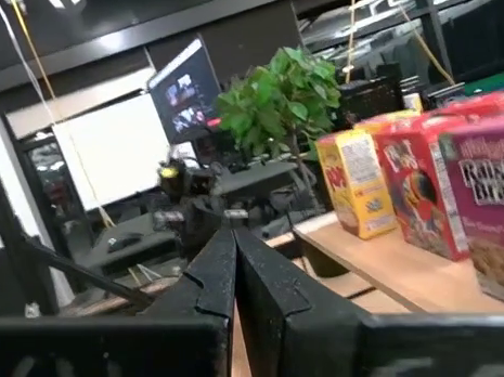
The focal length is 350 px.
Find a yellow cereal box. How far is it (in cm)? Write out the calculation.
Position in the image: (353, 178)
Opposite edges: (340, 132), (372, 236)
Apparent size = √((372 − 340)² + (236 − 132)²) = 109 px
Actual size ≈ 12.8 cm
Depth = focal length × actual size ÷ apparent size = 350 × 12.8 ÷ 109 = 41.1 cm
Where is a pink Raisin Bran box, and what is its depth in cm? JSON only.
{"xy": [491, 148], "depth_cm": 20.8}
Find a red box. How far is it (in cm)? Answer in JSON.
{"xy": [498, 102], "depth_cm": 30.0}
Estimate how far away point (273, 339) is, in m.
0.066
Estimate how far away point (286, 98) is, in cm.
60.7
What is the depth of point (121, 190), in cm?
352.1
